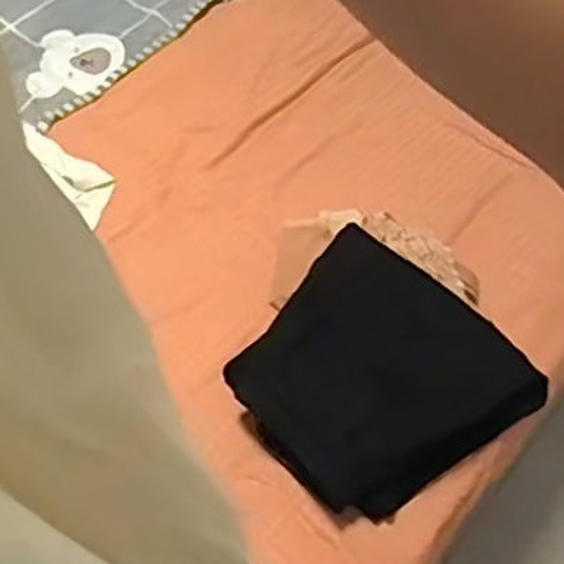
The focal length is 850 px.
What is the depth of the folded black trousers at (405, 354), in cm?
95.7
